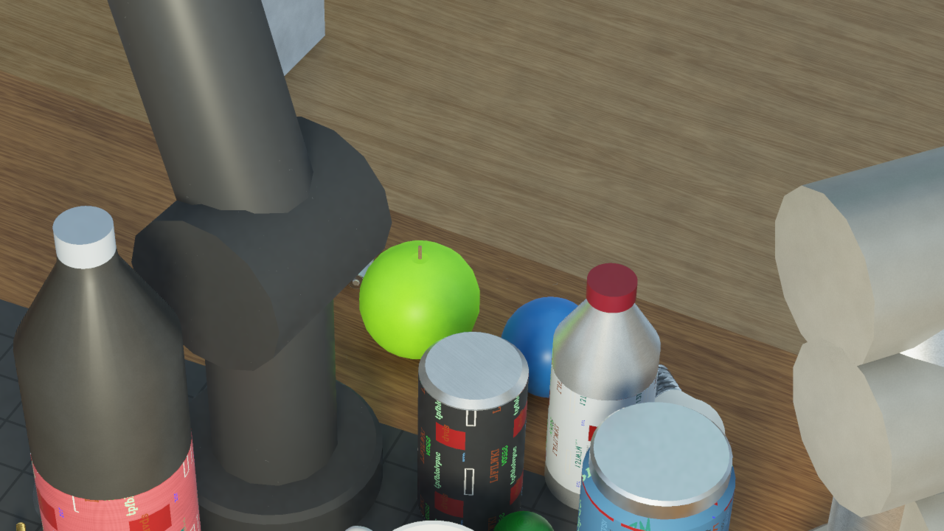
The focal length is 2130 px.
* **lens-to-can near [471, 430] distance (m):** 1.3
* **the bottle near [105, 391] depth from viewpoint (m):** 1.1
* **dist the jar near [656, 472] to pixel [136, 122] (m):** 0.6
* **viewer distance to the jar near [656, 472] (m):** 1.2
* **pixel [156, 276] distance from viewpoint (m):** 1.2
* **range pixel [116, 233] to the bottle near [105, 391] (m):** 0.5
* **estimated 3D distance, the can near [471, 430] to pixel [156, 276] (m):** 0.2
